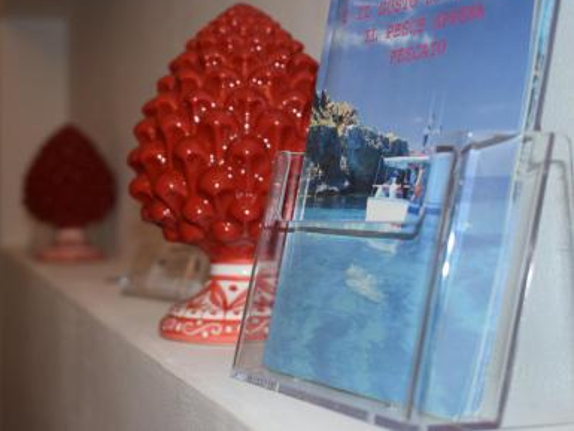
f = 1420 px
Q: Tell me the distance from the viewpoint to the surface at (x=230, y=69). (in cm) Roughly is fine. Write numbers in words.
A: eighty-four centimetres
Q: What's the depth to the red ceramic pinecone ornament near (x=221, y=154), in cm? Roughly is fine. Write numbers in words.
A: eighty-two centimetres
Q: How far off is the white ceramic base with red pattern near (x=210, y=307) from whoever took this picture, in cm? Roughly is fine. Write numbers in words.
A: eighty-six centimetres
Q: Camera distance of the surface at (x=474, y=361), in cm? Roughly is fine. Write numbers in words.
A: sixty-two centimetres
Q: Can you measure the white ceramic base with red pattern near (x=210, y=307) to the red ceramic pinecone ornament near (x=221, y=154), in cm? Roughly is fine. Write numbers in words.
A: ten centimetres
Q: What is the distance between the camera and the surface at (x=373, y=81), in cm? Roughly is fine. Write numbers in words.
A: seventy-one centimetres
